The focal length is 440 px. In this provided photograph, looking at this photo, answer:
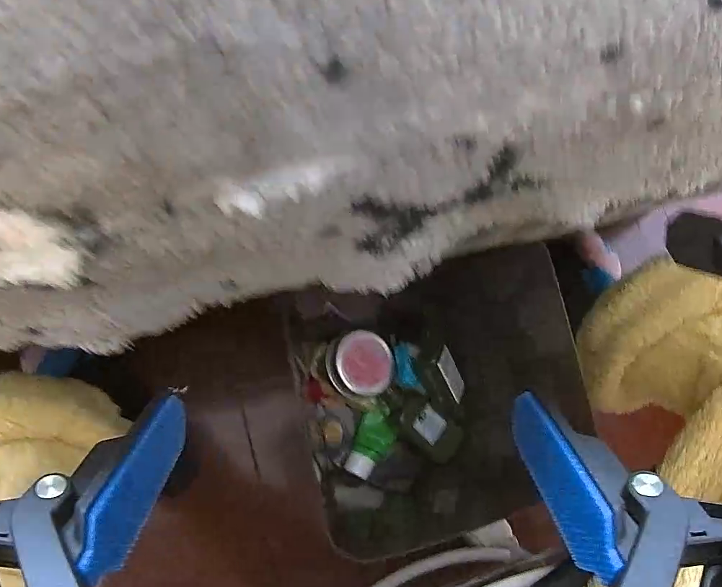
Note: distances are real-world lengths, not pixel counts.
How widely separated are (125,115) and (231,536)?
44.7cm

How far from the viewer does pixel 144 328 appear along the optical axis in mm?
196

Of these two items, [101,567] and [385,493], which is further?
[385,493]

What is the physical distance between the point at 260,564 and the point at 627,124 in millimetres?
490

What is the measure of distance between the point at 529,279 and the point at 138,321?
0.259 meters

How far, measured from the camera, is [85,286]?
0.150 metres

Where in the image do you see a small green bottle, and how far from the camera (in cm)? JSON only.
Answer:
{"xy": [373, 437], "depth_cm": 44.2}

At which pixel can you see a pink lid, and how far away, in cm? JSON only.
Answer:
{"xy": [361, 363], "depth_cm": 43.3}

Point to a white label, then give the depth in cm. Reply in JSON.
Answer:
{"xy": [430, 429], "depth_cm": 44.4}

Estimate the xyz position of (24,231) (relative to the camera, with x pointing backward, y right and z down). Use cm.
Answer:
(-11.2, -10.8, -1.9)

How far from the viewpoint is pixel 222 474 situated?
0.427 metres

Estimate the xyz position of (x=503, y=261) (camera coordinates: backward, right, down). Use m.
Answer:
(-0.318, 0.106, -0.023)

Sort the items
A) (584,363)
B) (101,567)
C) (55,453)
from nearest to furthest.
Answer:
(101,567) < (55,453) < (584,363)

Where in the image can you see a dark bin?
(503,314)

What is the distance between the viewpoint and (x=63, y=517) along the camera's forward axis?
0.202 ft

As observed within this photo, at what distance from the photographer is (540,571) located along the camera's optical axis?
0.911ft

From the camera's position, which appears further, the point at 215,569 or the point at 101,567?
the point at 215,569

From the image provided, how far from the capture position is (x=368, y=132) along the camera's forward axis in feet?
0.419

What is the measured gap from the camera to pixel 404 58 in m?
0.104

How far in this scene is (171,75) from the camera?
0.288 feet

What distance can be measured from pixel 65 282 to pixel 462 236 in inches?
7.29
